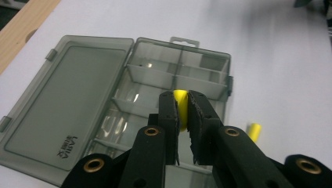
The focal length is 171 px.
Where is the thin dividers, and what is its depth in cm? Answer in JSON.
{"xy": [151, 76], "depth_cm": 22.8}
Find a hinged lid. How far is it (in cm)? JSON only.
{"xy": [65, 103], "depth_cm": 24.3}
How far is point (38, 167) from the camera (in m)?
0.203
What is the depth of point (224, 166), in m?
0.067
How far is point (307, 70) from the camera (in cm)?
26.0
